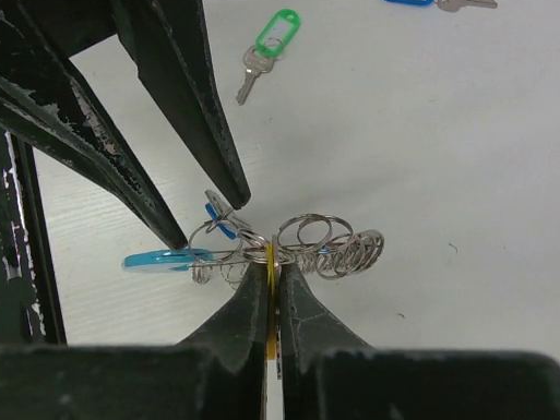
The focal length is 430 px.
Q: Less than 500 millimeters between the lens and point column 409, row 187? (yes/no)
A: Yes.
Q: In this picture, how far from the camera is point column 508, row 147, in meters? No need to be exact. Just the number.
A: 0.35
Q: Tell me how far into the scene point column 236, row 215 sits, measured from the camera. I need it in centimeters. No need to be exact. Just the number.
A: 33
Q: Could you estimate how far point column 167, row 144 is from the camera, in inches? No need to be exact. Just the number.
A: 13
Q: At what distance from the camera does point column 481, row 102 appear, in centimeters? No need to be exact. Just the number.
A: 36
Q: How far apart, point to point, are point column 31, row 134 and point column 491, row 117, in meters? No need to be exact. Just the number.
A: 0.34
